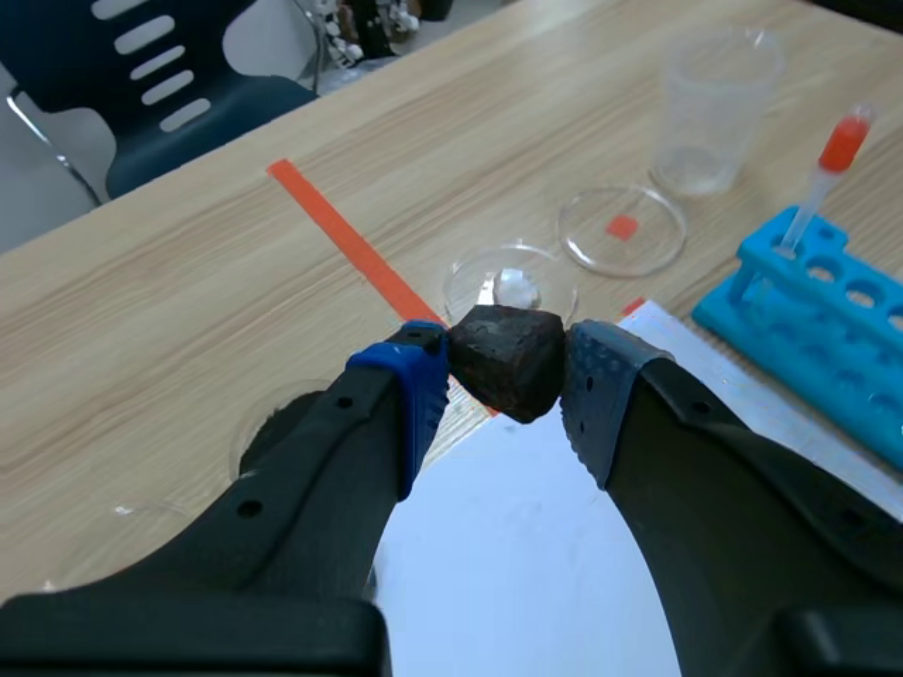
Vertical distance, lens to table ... 303 mm.
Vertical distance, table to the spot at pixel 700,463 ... 210 mm.
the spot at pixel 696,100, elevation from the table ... 77 mm.
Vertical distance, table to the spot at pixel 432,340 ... 192 mm.
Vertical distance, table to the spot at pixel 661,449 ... 201 mm.
